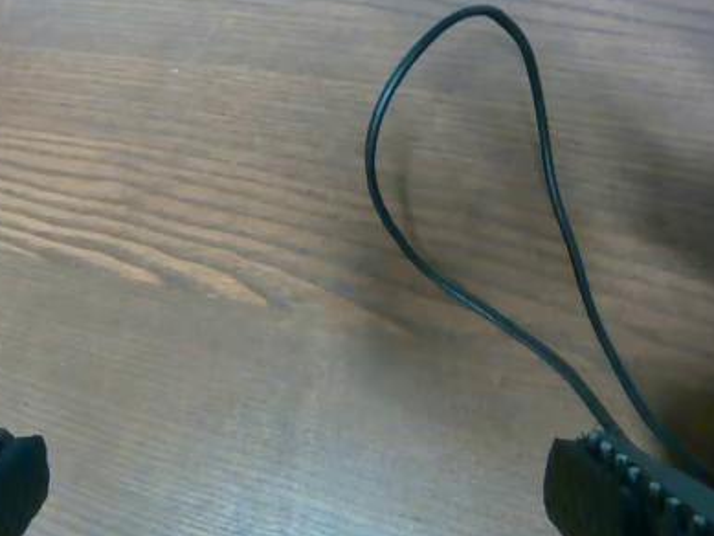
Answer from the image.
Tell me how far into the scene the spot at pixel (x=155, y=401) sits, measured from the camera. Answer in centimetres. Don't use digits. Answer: thirty centimetres
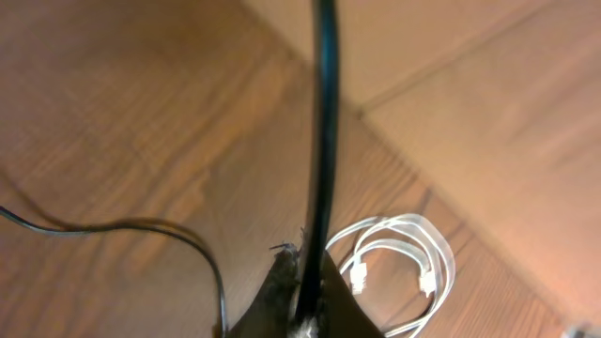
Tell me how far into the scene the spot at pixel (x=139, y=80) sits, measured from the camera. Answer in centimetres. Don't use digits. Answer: twenty-nine centimetres
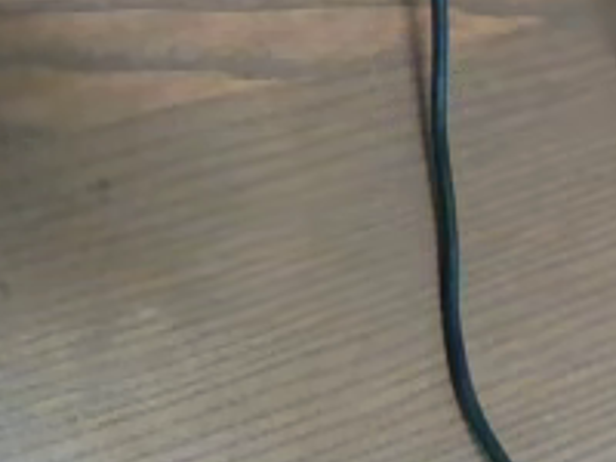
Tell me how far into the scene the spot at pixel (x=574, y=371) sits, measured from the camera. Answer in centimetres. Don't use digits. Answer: thirty-two centimetres
